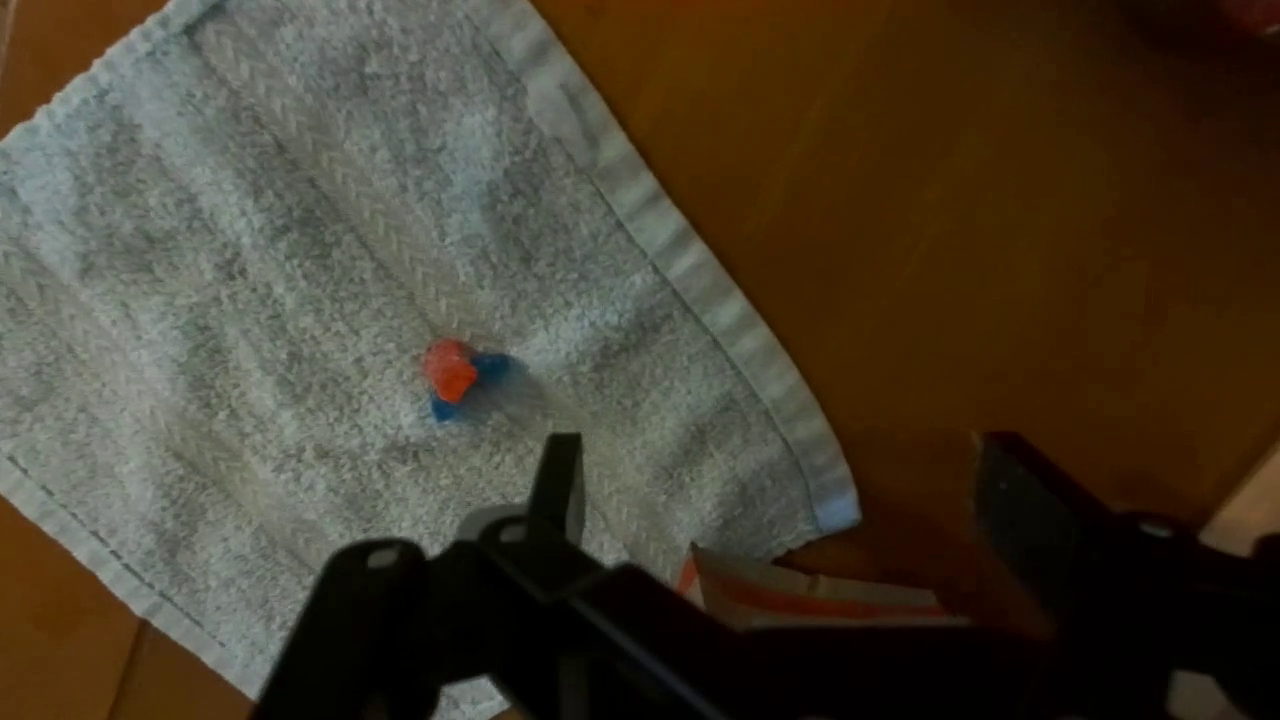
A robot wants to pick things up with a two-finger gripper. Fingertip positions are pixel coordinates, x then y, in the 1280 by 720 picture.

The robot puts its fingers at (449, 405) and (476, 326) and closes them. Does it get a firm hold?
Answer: Yes

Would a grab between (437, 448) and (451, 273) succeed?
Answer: Yes

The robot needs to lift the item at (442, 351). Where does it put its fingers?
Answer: [[440, 410], [465, 315]]

